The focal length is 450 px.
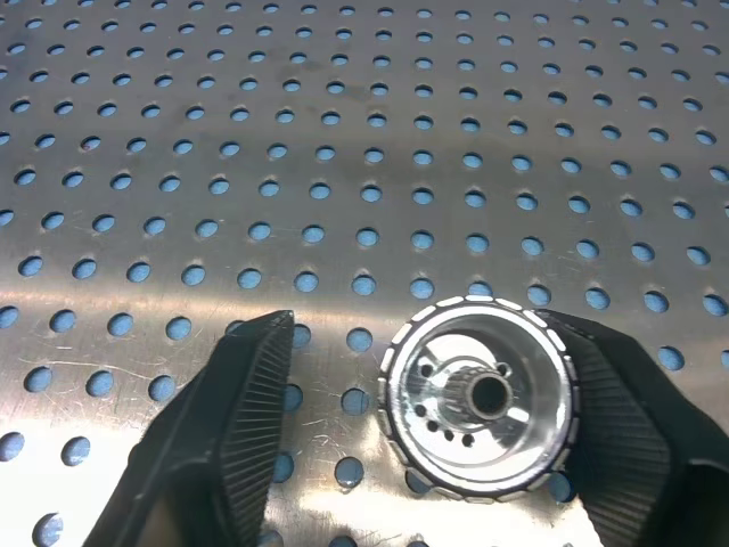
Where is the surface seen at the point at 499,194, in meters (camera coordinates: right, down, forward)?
(0.045, -0.025, 0.145)

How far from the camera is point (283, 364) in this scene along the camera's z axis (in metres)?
0.094

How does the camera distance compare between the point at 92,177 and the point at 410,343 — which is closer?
the point at 410,343

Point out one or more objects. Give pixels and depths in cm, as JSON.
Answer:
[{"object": "roller", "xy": [480, 397], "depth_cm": 8.3}]

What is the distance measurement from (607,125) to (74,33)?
0.216m

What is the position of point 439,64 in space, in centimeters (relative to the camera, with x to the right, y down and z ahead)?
(3.2, -8.2, 17.6)

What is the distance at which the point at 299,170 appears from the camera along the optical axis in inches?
5.87

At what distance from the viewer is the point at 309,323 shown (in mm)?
123

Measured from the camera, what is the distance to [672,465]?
0.197 ft

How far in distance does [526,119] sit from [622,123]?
0.035 meters

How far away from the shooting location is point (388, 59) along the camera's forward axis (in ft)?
0.587

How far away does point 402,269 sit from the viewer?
5.16 inches

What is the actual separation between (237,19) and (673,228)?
0.185 meters

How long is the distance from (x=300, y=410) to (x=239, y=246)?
0.052m

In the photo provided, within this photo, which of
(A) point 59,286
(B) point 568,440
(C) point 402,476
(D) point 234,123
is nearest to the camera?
(B) point 568,440

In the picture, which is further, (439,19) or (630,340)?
(439,19)

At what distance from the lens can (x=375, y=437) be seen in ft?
0.357

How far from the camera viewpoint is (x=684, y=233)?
13.9 centimetres
